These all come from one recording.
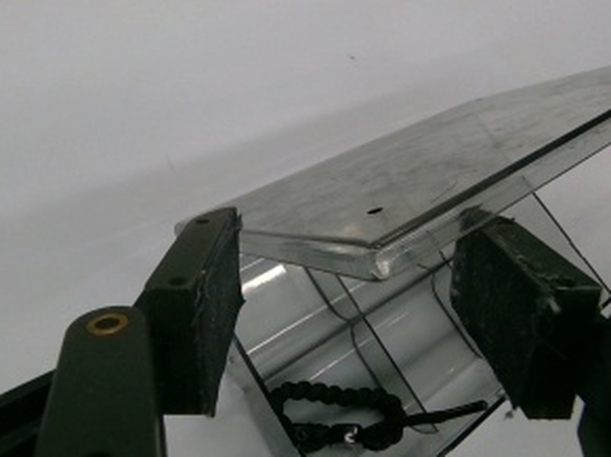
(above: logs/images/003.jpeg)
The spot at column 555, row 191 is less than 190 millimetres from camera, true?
no
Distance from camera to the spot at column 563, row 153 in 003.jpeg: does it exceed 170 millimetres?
no
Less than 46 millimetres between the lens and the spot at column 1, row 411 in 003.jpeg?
no
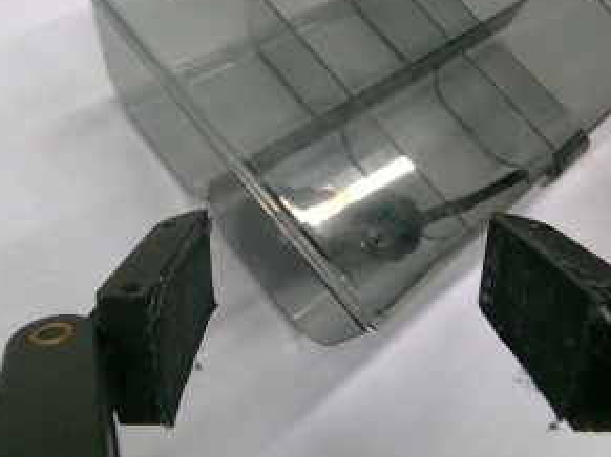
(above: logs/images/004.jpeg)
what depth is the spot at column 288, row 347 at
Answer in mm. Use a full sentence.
The spot at column 288, row 347 sits 148 millimetres from the camera.
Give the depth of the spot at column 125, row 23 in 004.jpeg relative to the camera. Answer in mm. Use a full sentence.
The distance from the camera to the spot at column 125, row 23 in 004.jpeg comes out to 129 millimetres.
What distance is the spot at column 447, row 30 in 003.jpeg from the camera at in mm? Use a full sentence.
From where the picture was taken, the spot at column 447, row 30 in 003.jpeg is about 362 millimetres away.
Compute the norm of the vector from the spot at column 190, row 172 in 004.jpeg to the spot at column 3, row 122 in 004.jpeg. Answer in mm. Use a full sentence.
The distance from the spot at column 190, row 172 in 004.jpeg to the spot at column 3, row 122 in 004.jpeg is 68 millimetres.
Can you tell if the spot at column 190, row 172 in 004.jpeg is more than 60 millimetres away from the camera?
yes
